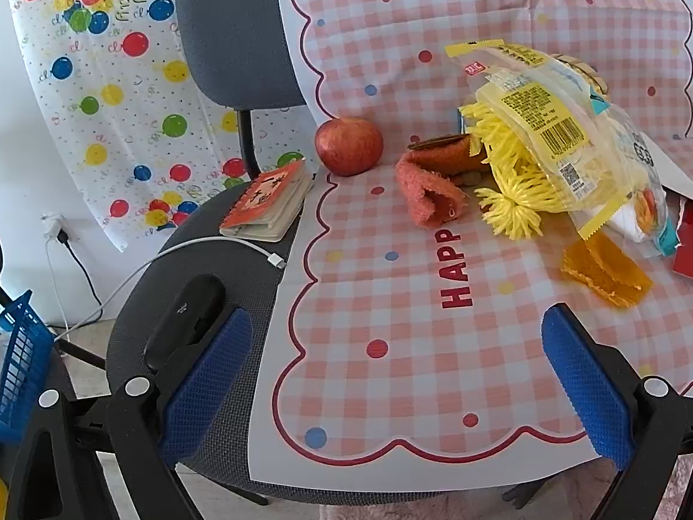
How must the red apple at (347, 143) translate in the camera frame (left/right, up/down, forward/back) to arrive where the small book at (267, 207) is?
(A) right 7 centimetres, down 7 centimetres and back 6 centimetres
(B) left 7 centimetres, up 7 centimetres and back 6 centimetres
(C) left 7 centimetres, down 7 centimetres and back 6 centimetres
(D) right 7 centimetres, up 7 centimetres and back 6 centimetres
C
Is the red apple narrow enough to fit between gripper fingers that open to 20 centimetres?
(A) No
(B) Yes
B
